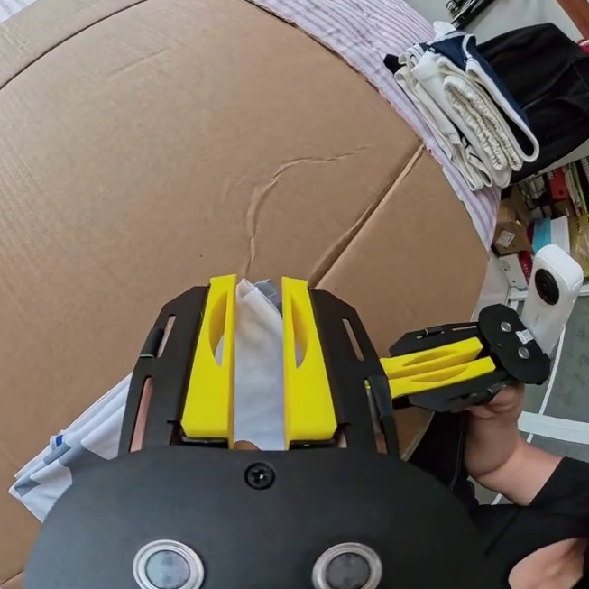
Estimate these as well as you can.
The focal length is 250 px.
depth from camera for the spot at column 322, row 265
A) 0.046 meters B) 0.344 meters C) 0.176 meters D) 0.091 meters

B

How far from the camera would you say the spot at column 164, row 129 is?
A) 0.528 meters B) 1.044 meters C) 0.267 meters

C

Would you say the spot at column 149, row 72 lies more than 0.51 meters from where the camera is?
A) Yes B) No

B

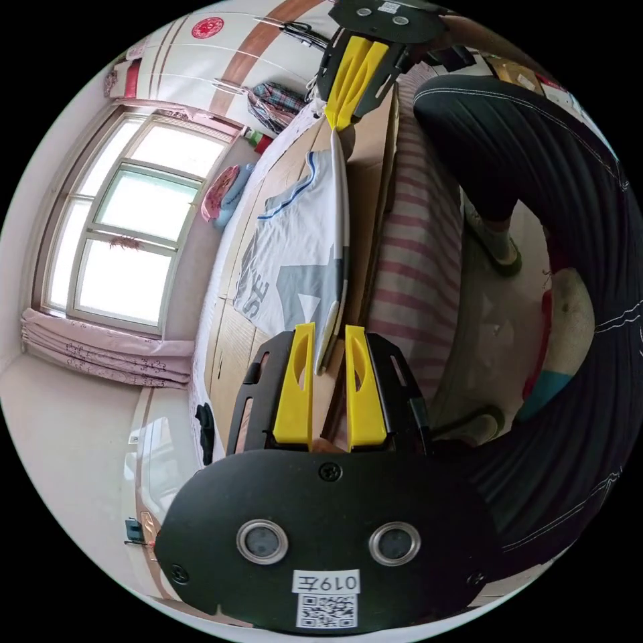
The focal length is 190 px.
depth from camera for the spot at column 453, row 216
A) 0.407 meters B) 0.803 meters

A

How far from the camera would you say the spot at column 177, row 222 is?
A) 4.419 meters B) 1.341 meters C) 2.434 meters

C

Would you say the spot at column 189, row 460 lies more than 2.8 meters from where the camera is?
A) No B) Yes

A

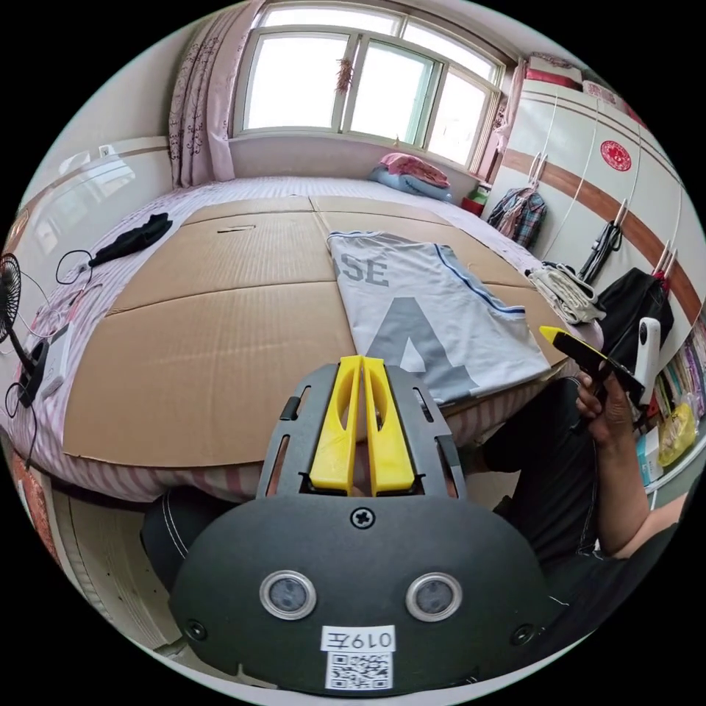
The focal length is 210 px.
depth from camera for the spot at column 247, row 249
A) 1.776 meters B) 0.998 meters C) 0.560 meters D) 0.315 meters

C

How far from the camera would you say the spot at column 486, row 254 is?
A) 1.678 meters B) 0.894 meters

B

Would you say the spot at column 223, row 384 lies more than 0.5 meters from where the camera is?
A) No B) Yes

A

